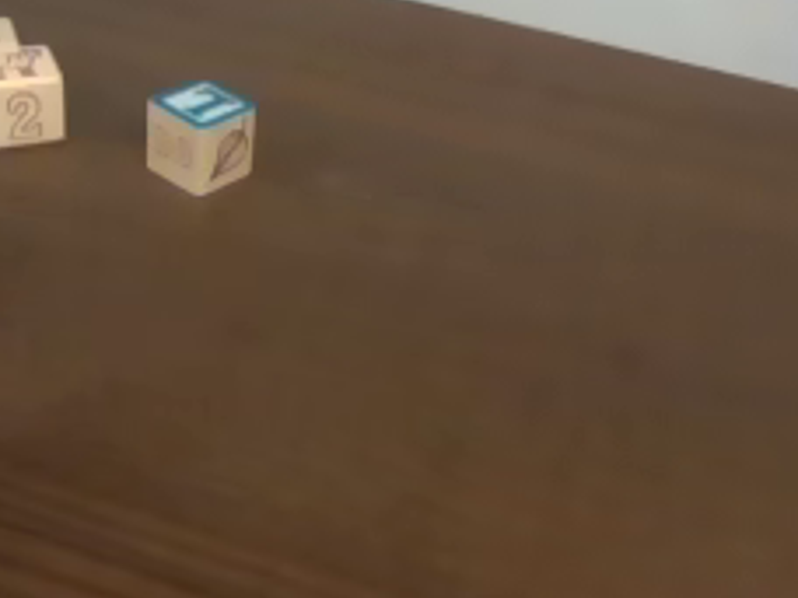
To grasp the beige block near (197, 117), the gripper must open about 1.6 inches.
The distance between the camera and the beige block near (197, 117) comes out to 17.1 inches.
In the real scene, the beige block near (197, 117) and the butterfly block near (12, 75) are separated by 3.0 inches, point to point.
